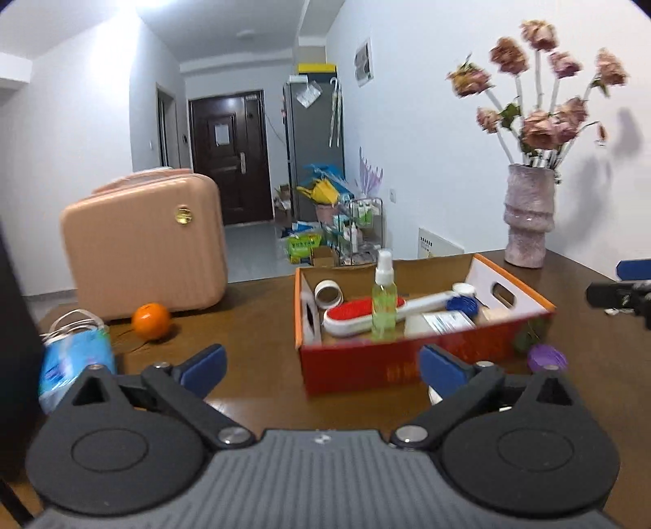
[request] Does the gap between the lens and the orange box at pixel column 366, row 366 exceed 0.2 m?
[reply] yes
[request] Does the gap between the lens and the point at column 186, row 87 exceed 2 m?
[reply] yes
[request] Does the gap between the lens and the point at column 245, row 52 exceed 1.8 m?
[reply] yes
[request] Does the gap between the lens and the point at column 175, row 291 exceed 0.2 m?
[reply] yes
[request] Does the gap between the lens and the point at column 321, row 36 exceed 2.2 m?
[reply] yes
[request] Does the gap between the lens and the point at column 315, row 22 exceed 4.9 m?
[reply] no
